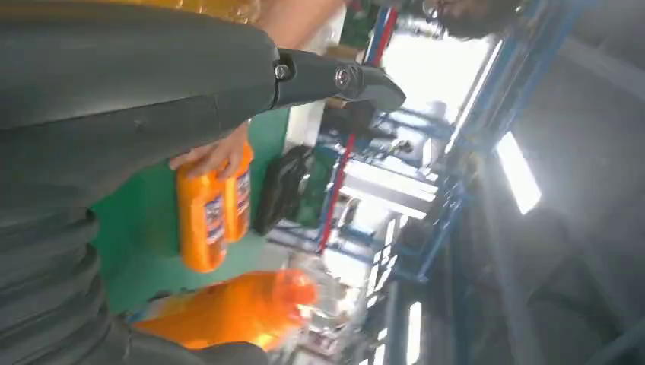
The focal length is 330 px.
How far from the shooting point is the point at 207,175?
513 mm

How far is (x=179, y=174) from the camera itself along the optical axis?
1.678 ft

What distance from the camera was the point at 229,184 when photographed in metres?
0.615
